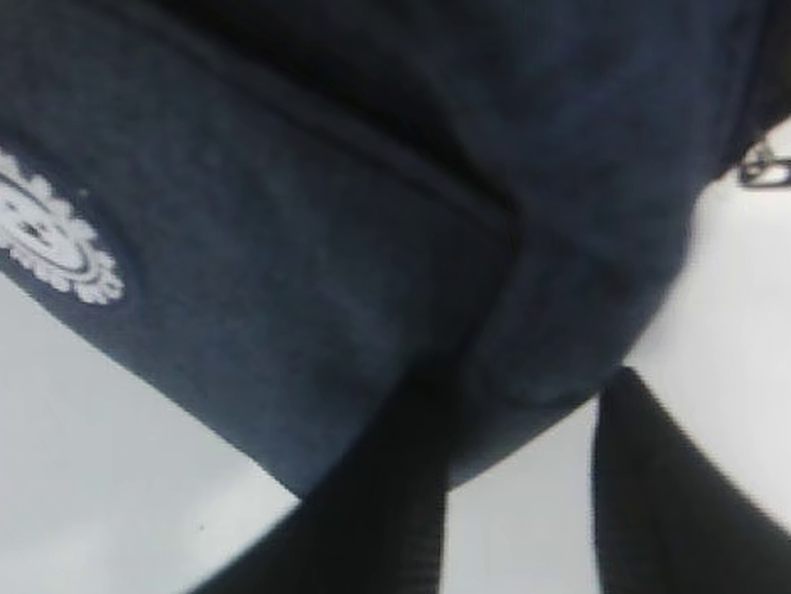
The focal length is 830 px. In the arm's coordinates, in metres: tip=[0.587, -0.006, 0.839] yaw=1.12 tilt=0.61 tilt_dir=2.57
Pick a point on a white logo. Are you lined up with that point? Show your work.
White logo: pixel (16, 206)
Spot straight below the gripper: (523, 454)
Error right in the picture: about -0.075 m
Error up in the picture: about 0.035 m
Picture right, in the arm's axes = (cos(yaw), sin(yaw)) = (cos(1.12), sin(1.12)) = (0.436, 0.900)
Picture up, in the arm's axes = (-sin(yaw), cos(yaw)) = (-0.900, 0.436)
Move = error right * picture right + error up * picture up = -0.075 * (0.436, 0.900) + 0.035 * (-0.900, 0.436) = (-0.064, -0.052) m
Target = tip + move = (0.587, -0.006) + (-0.064, -0.052) = (0.523, -0.058) m
Length of the move = sqrt((-0.064)^2 + (-0.052)^2) = 0.082 m
Lined up (within 0.02 m)? 0.082 >= 0.02, so no
